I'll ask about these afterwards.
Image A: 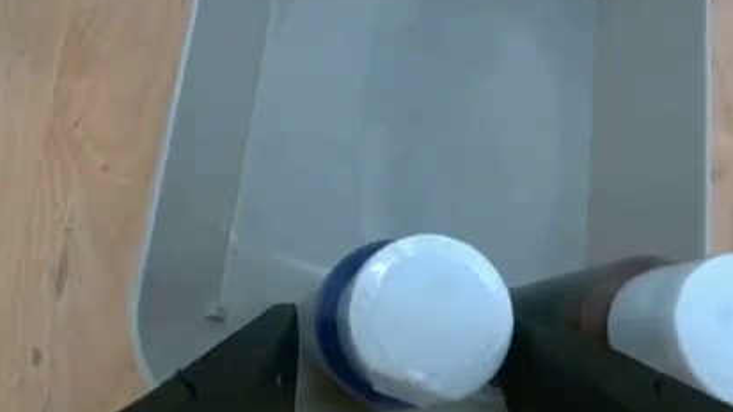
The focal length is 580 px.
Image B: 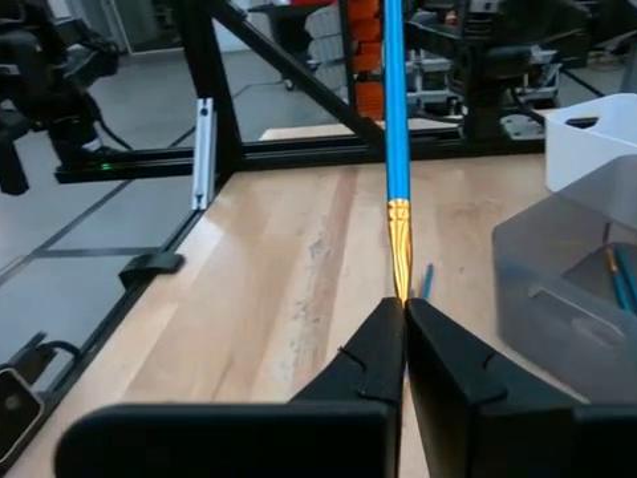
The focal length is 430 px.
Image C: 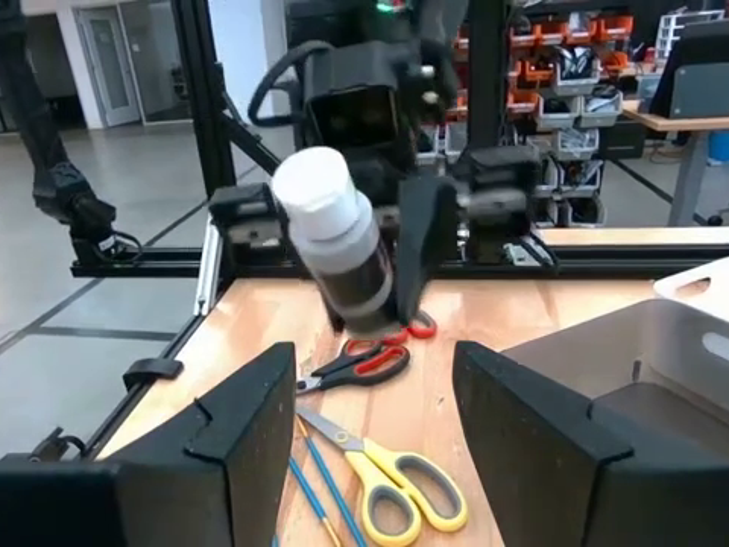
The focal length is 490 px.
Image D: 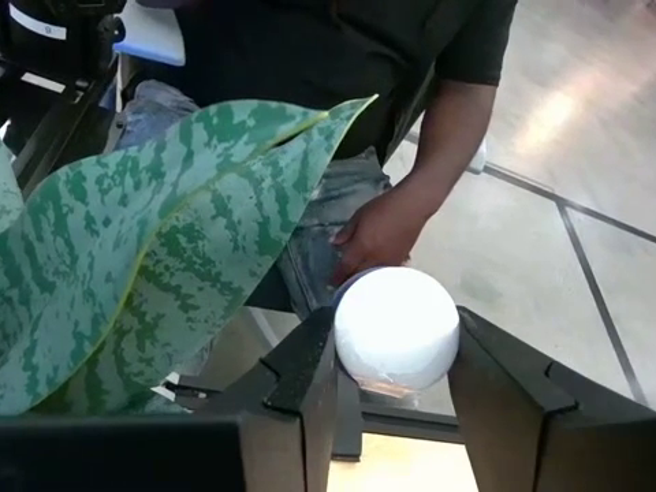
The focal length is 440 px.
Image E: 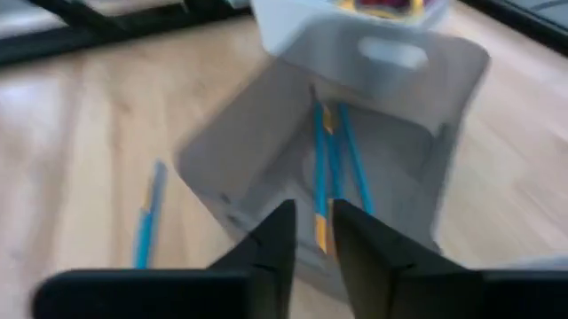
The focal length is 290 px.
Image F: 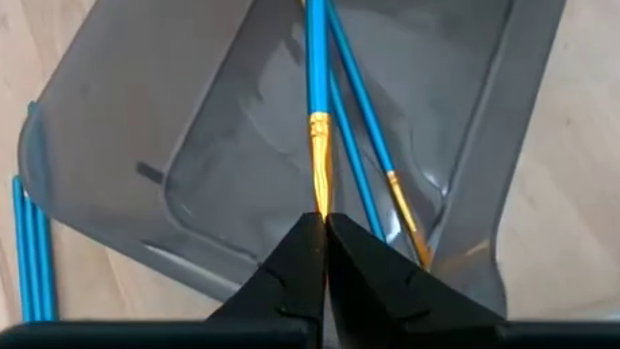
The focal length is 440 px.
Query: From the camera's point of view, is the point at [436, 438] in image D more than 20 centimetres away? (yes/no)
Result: yes
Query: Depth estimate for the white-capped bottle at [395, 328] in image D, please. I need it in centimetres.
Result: Close to 9.1 centimetres.
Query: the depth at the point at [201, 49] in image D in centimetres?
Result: I'd say 62.1 centimetres.
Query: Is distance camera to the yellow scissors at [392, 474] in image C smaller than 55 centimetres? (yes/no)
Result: yes
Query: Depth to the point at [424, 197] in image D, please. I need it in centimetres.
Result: Estimated at 64.5 centimetres.
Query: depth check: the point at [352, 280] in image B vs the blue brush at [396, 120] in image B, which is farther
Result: The point at [352, 280] in image B, by depth.
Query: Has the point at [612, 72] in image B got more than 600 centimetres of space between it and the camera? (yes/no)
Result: no
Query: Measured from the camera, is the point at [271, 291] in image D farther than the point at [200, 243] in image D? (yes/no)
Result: yes
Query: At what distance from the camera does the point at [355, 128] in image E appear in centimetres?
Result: I'd say 27.4 centimetres.
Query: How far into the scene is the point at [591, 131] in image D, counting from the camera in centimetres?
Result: That's 330.1 centimetres.
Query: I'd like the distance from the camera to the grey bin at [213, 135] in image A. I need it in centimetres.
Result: I'd say 16.0 centimetres.
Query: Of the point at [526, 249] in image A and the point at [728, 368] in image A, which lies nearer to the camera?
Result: The point at [728, 368] in image A is closer.
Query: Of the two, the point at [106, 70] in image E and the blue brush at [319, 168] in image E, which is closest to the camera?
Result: The blue brush at [319, 168] in image E is closer to the camera.
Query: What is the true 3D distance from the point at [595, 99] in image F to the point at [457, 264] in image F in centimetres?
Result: Straight line: 9.6 centimetres.
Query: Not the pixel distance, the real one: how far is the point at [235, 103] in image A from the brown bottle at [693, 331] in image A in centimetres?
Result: approx 13.9 centimetres
